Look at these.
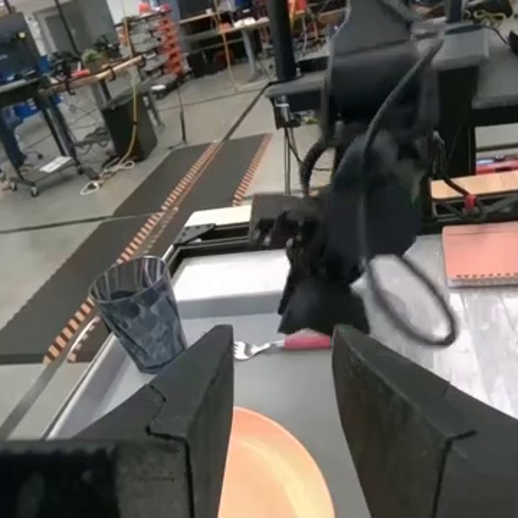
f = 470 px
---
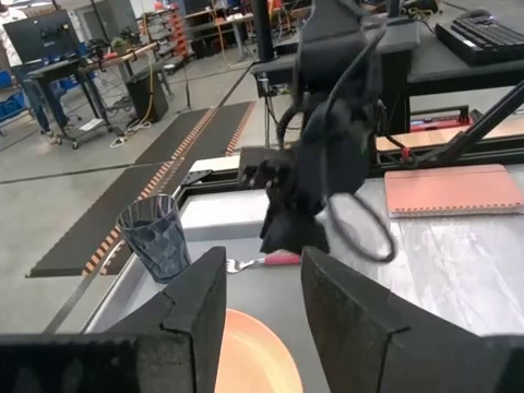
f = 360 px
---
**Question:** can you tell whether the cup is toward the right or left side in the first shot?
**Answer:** left

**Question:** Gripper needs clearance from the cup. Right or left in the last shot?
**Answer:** right

